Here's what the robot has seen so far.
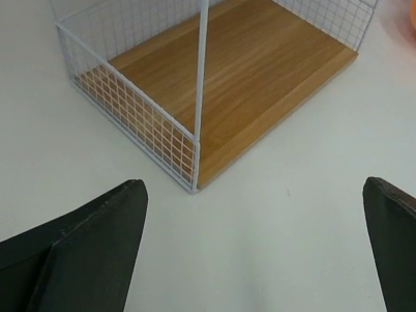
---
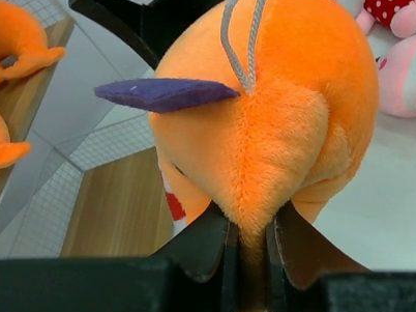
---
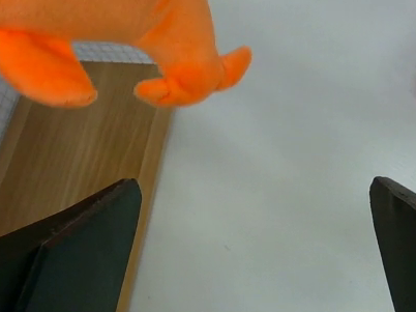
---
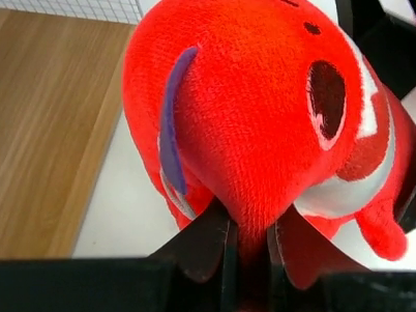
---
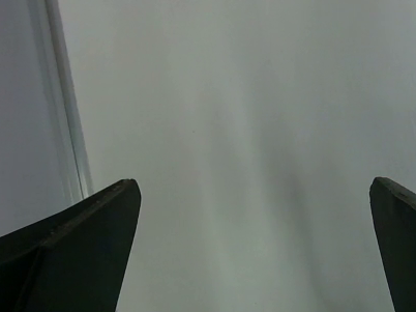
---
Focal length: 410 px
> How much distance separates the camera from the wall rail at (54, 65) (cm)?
39.3
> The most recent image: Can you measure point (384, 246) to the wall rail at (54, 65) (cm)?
35.2
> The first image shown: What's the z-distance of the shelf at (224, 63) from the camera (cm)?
47.8
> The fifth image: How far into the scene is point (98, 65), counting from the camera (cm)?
34.6
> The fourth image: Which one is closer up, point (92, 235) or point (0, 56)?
point (92, 235)
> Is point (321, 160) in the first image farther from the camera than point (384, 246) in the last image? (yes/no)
yes
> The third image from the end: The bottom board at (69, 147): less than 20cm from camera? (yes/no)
no
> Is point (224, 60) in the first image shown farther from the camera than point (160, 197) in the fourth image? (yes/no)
yes
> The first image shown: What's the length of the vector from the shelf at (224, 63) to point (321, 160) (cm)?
16.2
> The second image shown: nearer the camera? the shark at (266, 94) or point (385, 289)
point (385, 289)
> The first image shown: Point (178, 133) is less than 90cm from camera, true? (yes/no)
yes
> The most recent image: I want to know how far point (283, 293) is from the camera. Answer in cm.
28.8
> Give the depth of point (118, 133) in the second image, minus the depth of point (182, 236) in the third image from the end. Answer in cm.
34.6
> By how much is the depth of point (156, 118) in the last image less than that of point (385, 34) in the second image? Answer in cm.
24.8
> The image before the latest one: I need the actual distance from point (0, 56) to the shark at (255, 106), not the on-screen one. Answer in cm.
45.9
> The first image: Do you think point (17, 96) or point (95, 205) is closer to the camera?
point (95, 205)
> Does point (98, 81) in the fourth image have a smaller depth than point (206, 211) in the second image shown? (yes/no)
no
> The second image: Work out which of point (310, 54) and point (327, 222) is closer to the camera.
point (310, 54)
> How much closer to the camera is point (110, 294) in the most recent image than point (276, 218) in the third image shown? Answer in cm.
26.7
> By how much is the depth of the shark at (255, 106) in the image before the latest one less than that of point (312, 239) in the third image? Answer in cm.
27.7
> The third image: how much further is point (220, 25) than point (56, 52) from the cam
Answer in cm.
33.0
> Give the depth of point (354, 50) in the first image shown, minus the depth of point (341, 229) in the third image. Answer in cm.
13.2
